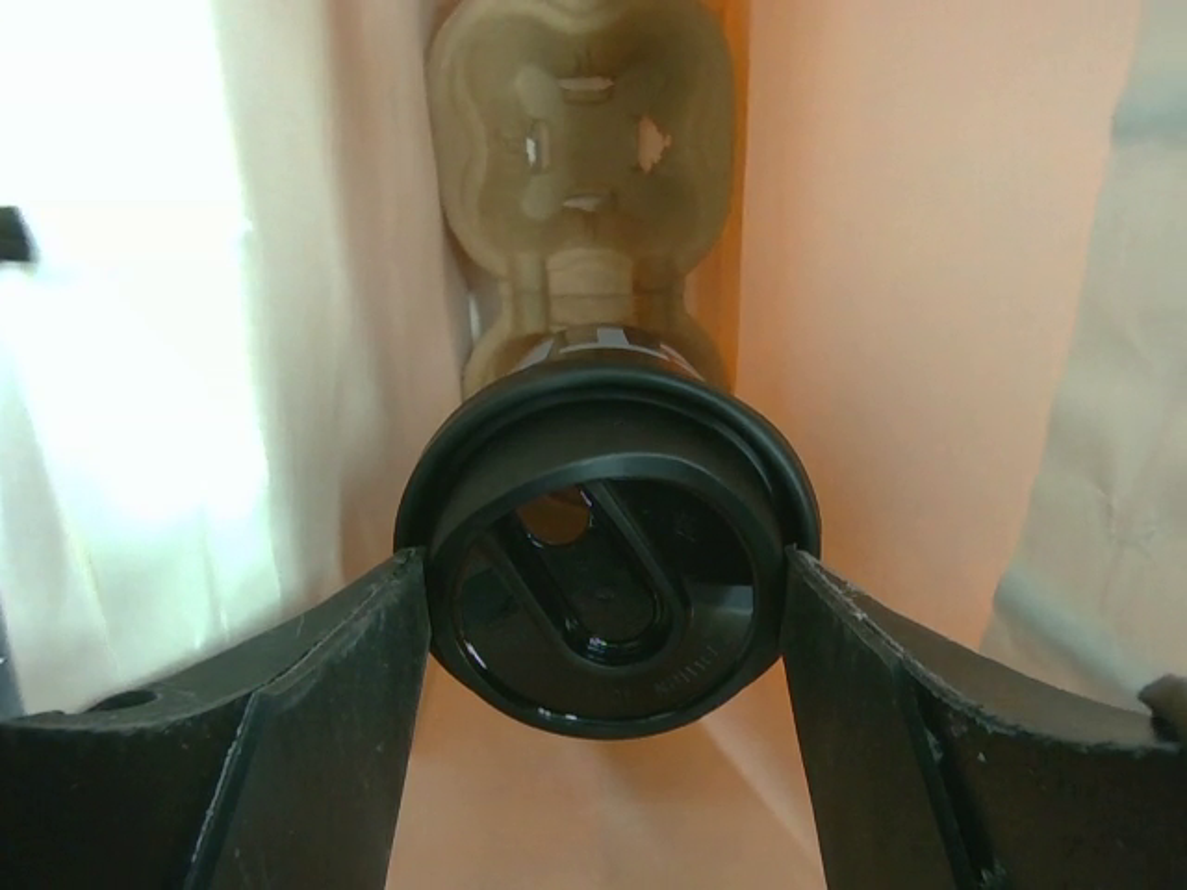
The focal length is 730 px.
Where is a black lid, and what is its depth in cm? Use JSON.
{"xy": [603, 510], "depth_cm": 13.2}
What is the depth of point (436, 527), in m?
0.138
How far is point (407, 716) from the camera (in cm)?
11.2
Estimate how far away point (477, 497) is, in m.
0.130
